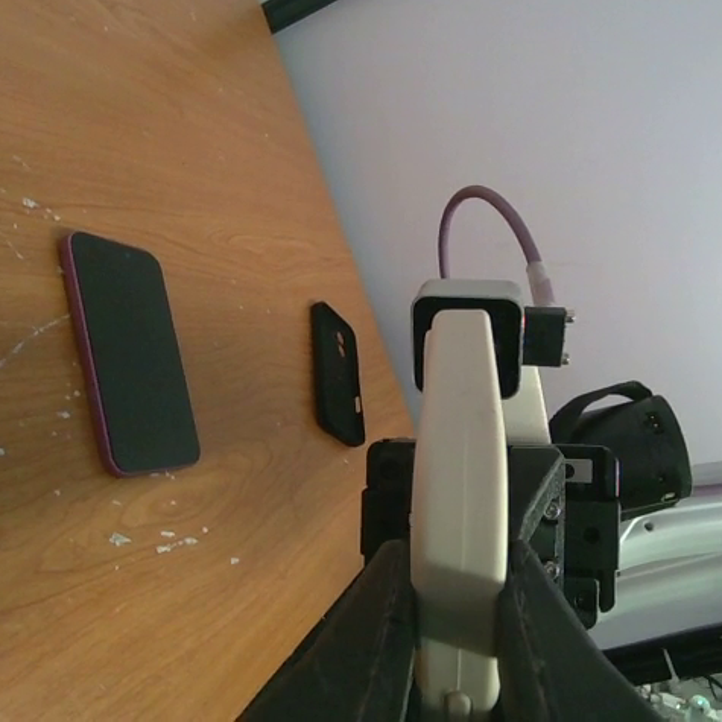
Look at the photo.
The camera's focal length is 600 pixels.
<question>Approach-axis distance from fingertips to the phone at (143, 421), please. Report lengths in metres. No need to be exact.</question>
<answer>0.22</answer>
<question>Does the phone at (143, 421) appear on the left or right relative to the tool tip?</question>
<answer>left</answer>
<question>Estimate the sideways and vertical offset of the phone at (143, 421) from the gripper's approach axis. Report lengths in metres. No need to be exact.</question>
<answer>left 0.18; down 0.11</answer>
